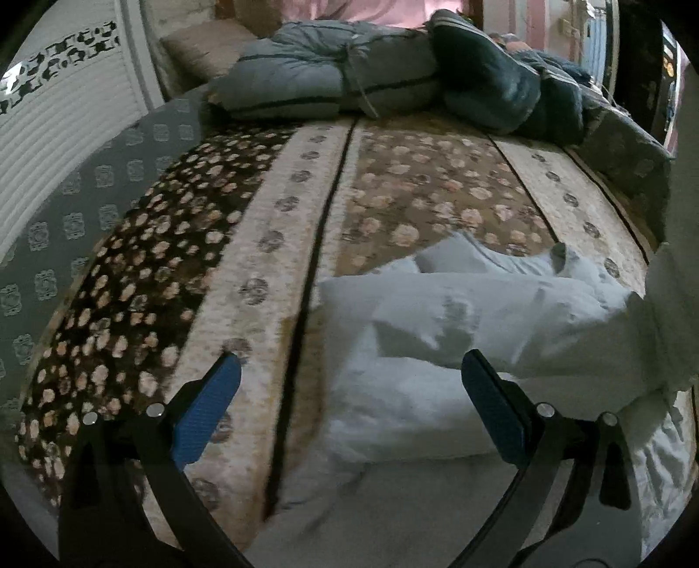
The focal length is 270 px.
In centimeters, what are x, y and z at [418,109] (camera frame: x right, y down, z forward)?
(23.9, -58.0, 77.8)

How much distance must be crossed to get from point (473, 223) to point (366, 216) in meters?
0.185

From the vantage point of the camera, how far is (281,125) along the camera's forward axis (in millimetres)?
828

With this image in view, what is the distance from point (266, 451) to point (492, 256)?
14.39 inches

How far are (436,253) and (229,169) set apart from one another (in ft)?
1.980

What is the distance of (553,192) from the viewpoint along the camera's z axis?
1.569 ft

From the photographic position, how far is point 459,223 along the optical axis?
1.372 ft

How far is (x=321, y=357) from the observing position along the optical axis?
1.024ft

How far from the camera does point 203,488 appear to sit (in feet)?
0.681

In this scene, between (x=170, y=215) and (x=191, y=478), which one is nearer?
(x=191, y=478)

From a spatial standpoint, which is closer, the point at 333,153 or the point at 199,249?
the point at 199,249

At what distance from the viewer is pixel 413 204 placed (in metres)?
0.463

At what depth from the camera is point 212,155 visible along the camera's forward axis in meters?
0.733

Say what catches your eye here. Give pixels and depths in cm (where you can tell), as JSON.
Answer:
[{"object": "folded grey-blue quilt", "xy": [323, 79], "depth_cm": 72.2}, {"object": "large white garment", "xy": [459, 315], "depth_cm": 24.1}, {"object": "patterned bed cover", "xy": [271, 245], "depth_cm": 44.3}, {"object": "white wardrobe", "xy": [57, 131]}, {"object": "grey patterned sheet", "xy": [88, 219]}]

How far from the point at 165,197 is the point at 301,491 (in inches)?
29.73

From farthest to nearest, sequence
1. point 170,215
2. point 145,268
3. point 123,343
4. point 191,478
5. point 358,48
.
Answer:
1. point 358,48
2. point 170,215
3. point 145,268
4. point 123,343
5. point 191,478

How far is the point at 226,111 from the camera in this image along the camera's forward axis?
3.026ft

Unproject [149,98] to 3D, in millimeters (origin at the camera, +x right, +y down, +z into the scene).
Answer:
(-903, -817, 764)
